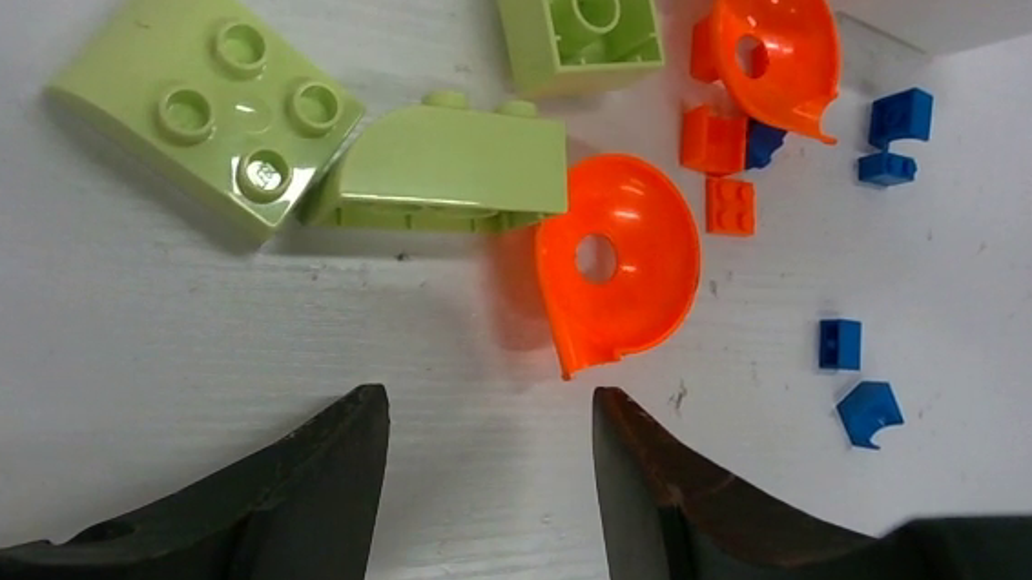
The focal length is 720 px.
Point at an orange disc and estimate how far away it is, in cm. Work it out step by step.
Pixel: (622, 199)
Endpoints: (592, 157), (642, 349)
Span in the image = √((642 - 592)² + (349 - 157)²) = 198 px
True span ≈ 4.7 cm
Distance from the camera = focal length · true span / span in the image = 720 · 4.7 / 198 = 17.1 cm
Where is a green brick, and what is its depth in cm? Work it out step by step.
Pixel: (185, 77)
Endpoints: (108, 23), (322, 173)
Span in the image = √((322 - 108)² + (173 - 23)²) = 261 px
True span ≈ 4.5 cm
Distance from the camera = focal length · true span / span in the image = 720 · 4.5 / 261 = 12.4 cm
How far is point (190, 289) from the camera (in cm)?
14.2
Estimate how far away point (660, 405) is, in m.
0.196
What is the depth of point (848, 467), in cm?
23.1
